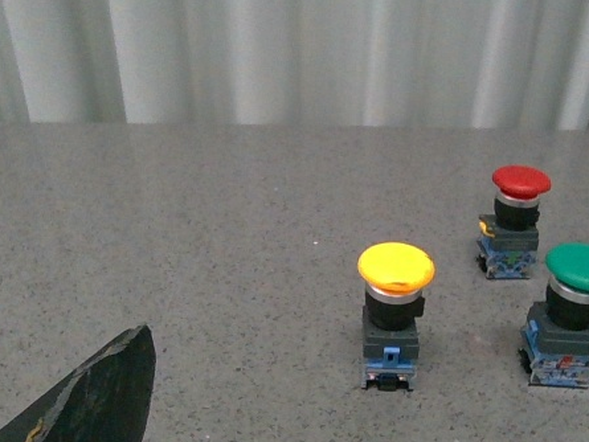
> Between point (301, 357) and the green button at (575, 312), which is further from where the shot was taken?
point (301, 357)
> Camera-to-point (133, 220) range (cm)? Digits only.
46.8
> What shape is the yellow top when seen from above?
Round, like a disc
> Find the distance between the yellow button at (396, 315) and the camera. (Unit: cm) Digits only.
26.7
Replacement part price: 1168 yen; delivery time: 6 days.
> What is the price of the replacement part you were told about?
The replacement part costs 1168 yen.
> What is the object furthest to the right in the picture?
A green push button
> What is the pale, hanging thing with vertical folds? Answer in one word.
Curtain
